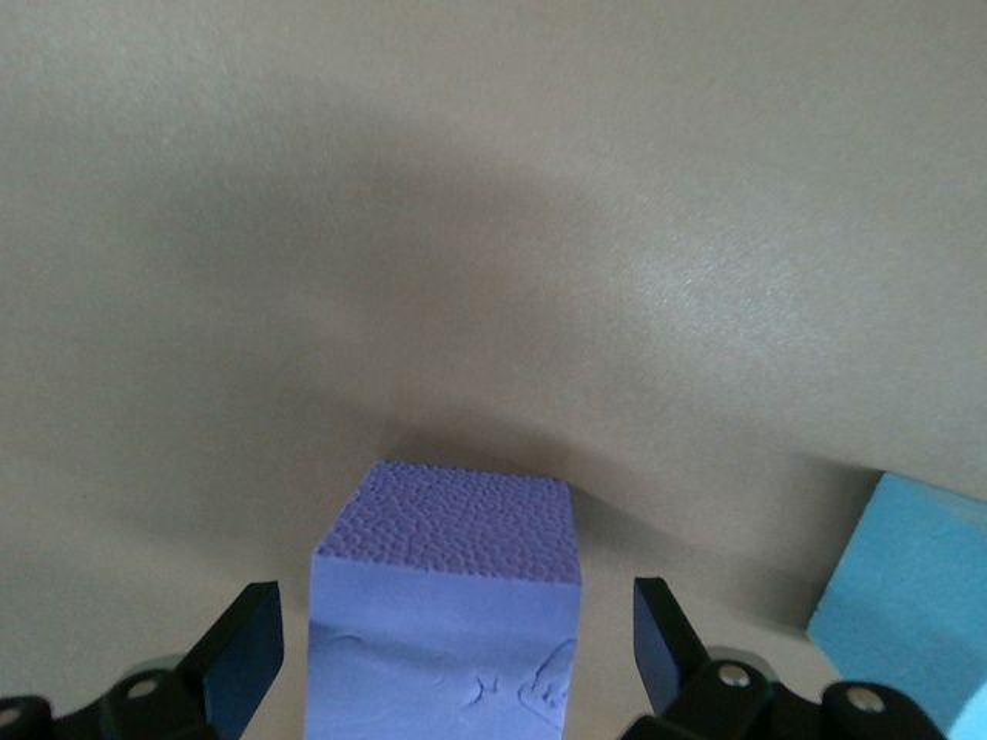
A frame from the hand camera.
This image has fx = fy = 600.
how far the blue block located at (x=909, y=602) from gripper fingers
approx. 0.122 meters

